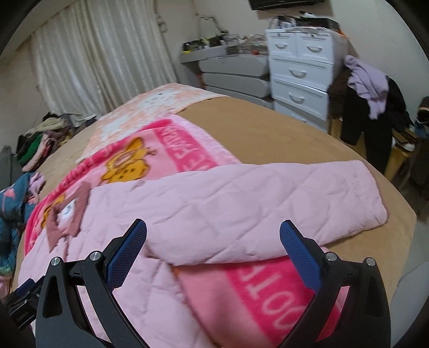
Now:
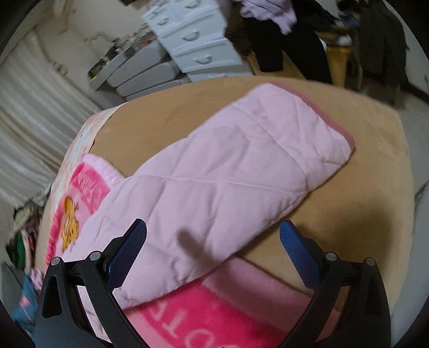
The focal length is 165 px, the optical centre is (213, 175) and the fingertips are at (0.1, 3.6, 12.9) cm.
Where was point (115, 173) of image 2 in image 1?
[228, 152]
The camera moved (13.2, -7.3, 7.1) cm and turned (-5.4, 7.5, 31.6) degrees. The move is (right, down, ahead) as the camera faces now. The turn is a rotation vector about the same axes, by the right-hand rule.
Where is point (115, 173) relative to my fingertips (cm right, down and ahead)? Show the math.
Match in image 1: (228, 152)
Lens distortion: too large to triangulate
Depth by eye: about 26.7 cm
Right of the camera: about -18.0 cm
Down from the camera: about -0.5 cm
Offset = (right, down, depth) - fingertips = (-18.0, -0.5, 26.7) - (0.1, 3.6, 12.9) = (-18.1, -4.1, 13.8) cm
Is that point where the fingertips would close? no
